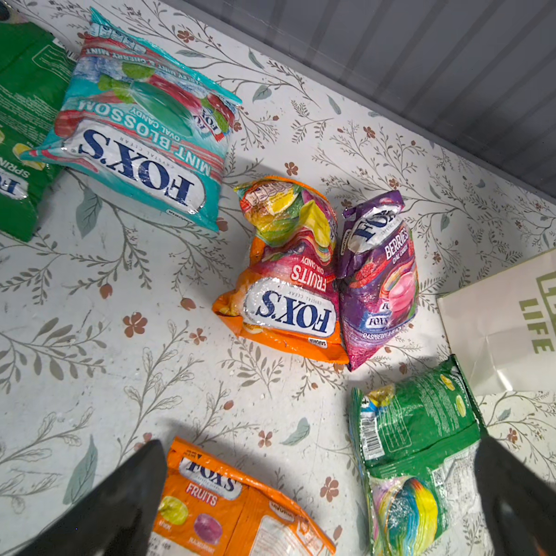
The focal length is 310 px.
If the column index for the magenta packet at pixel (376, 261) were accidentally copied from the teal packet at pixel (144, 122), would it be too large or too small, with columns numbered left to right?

Too small

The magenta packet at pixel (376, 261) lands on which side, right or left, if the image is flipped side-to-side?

Left

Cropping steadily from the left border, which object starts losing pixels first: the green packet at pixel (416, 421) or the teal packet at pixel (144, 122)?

The teal packet

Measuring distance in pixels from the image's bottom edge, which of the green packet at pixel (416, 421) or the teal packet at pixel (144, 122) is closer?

The green packet

